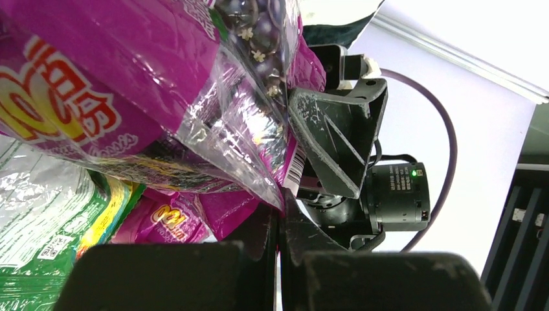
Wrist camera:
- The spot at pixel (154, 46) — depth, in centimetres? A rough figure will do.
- 7 centimetres
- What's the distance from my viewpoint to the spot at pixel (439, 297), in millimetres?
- 30 millimetres
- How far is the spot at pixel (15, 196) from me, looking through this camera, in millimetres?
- 103 millimetres
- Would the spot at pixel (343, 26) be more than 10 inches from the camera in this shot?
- yes
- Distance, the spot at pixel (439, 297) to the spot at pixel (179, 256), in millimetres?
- 33 millimetres
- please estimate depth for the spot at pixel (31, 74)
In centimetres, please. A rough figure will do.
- 7 centimetres
